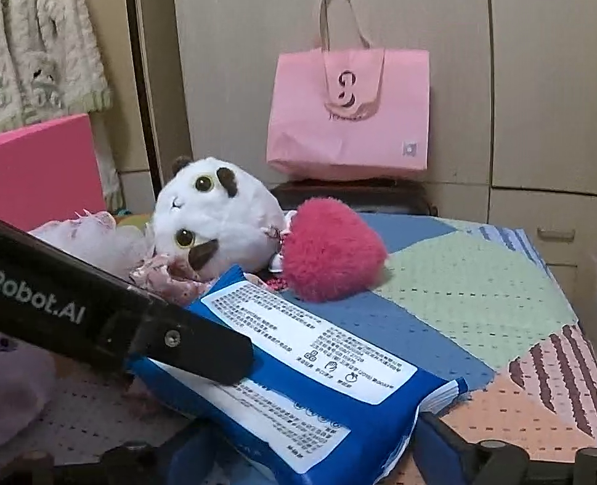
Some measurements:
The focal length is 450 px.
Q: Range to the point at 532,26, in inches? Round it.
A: That's 33in.
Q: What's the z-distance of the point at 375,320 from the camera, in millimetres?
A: It's roughly 226mm from the lens.
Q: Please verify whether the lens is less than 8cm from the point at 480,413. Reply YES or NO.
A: NO
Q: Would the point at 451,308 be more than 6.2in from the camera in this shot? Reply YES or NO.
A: YES
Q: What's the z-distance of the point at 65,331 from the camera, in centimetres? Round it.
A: Its depth is about 9cm.
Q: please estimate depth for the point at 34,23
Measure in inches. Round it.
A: The depth is 37in.
